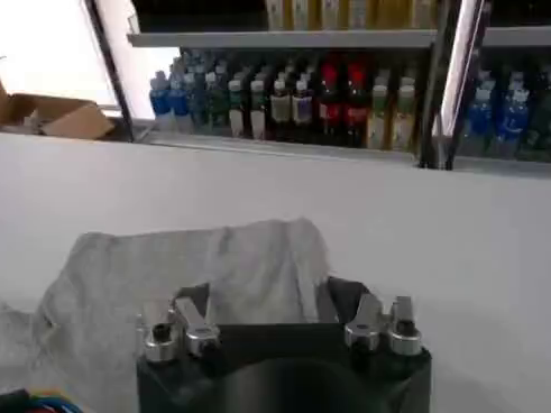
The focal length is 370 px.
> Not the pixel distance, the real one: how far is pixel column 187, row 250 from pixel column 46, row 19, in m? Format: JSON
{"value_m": 2.302}
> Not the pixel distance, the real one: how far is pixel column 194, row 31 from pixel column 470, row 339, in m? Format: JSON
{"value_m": 1.089}
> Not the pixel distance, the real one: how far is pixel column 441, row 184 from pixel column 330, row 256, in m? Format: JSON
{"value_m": 0.122}
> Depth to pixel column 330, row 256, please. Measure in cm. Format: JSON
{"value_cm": 24.8}
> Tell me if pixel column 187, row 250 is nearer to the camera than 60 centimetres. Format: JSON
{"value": true}
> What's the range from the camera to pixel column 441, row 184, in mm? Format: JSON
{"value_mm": 303}
